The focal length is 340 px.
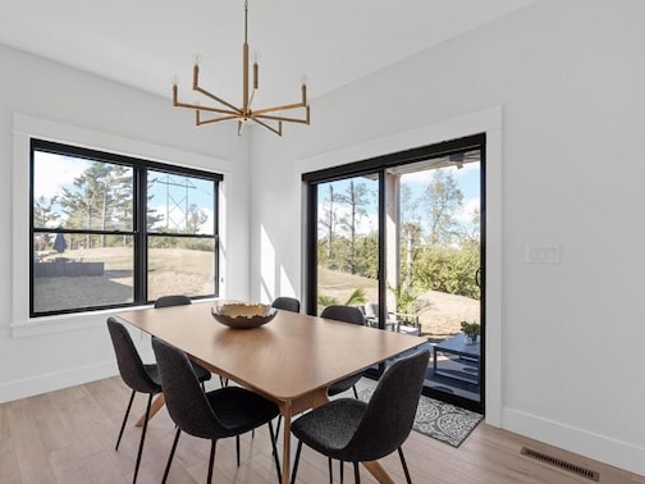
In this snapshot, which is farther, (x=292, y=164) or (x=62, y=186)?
(x=292, y=164)

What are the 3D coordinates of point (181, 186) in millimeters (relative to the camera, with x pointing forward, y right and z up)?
(3992, -1698, 658)

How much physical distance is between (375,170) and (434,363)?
1.87m

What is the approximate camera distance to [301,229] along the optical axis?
3.92 m

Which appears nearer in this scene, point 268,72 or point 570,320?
point 570,320

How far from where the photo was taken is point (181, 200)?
398 centimetres

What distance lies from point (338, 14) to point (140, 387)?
109 inches

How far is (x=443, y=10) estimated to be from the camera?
98.2 inches

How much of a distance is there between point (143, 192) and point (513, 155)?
11.3ft

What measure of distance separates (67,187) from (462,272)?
12.1 feet

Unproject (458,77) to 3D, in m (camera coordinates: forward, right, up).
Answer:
(2.77, 1.06, 1.28)

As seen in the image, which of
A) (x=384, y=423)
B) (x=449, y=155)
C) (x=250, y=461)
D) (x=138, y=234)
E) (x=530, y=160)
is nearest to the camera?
(x=384, y=423)

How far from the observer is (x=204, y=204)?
422 cm

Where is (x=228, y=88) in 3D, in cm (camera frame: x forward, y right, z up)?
(353, -99, 158)

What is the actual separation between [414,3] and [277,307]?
2.51m

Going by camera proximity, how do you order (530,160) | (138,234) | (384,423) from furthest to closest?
1. (138,234)
2. (530,160)
3. (384,423)

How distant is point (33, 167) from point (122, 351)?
2241mm

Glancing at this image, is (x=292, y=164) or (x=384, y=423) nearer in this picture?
(x=384, y=423)

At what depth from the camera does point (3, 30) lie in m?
2.55

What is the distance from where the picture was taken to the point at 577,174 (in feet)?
7.38

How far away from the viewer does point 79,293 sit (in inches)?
125

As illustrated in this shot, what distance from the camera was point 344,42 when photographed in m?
2.82

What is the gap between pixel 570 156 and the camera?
2.28m
